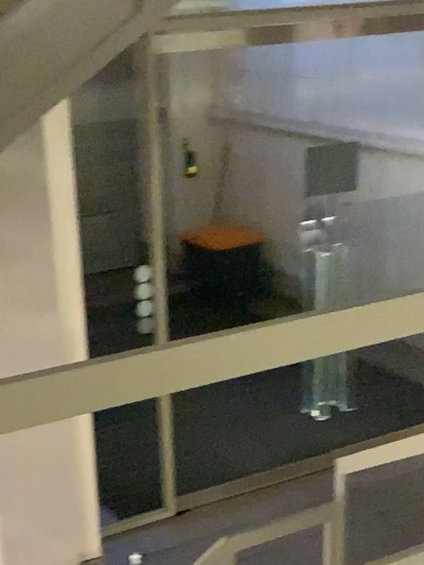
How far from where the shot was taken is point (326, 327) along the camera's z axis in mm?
1933

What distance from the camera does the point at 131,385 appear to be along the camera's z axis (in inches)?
66.9

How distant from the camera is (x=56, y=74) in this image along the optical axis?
12.7 feet

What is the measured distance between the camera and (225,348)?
1.90 m

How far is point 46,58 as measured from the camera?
151 inches

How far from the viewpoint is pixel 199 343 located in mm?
1879

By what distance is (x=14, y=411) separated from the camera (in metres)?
1.62
